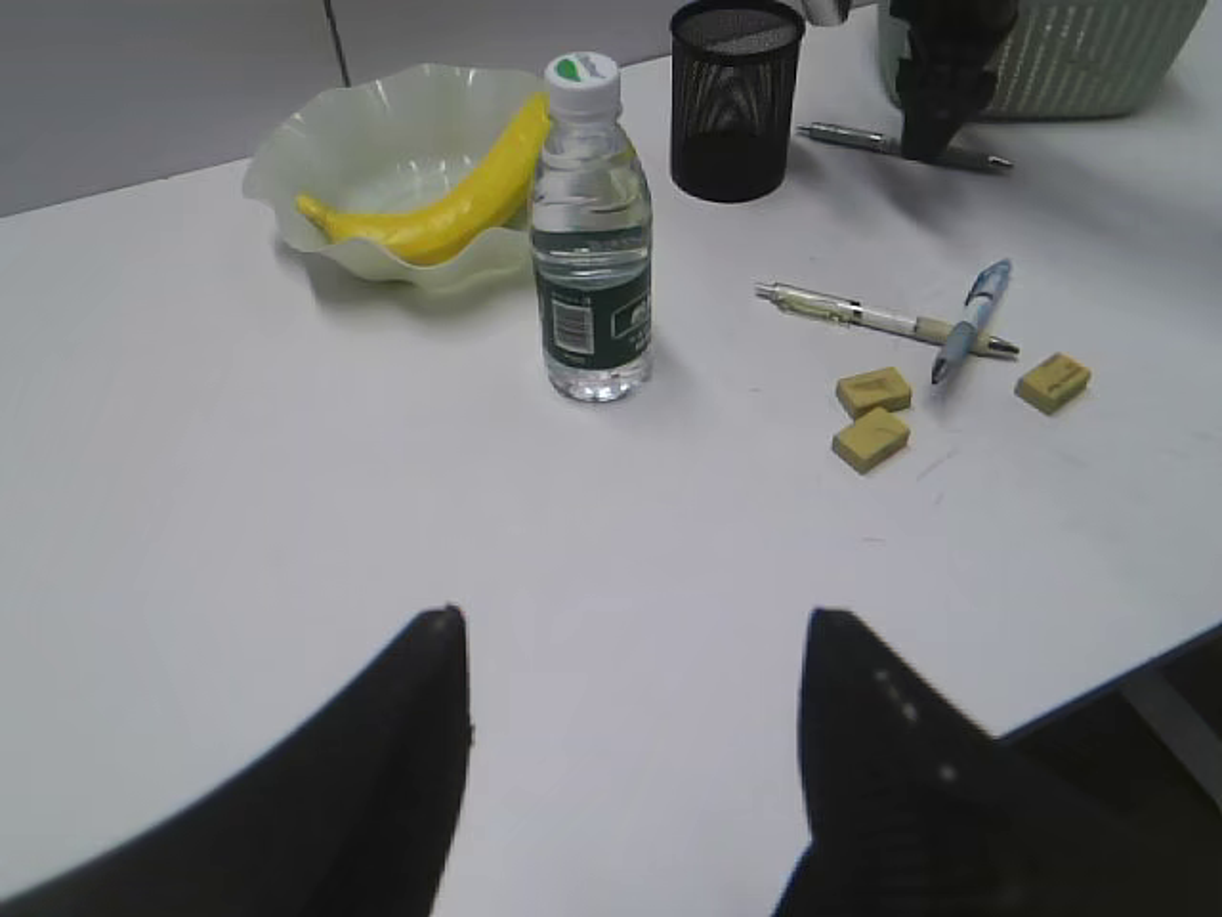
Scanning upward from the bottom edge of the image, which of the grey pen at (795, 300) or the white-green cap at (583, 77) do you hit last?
the white-green cap
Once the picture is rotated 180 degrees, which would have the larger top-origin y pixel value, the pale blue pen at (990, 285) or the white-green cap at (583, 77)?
the white-green cap
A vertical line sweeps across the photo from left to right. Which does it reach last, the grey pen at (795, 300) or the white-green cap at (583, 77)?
the grey pen
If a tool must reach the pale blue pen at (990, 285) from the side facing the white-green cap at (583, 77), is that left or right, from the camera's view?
left
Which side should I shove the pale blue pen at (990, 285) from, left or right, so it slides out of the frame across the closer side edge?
left
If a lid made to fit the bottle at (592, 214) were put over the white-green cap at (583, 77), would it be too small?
no
